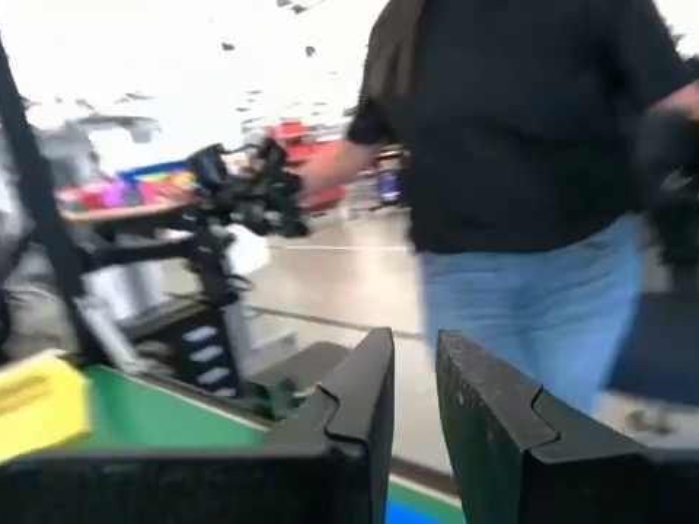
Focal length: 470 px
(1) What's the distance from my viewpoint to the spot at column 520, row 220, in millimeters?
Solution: 647 mm.
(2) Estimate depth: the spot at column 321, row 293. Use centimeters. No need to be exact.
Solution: 358 cm.
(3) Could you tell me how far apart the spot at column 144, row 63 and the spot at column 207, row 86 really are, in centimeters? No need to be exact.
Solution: 47 cm.
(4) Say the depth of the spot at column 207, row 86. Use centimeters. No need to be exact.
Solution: 386 cm.
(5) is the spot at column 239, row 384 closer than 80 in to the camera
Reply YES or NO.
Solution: YES.
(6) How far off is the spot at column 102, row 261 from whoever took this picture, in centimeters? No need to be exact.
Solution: 83 cm.
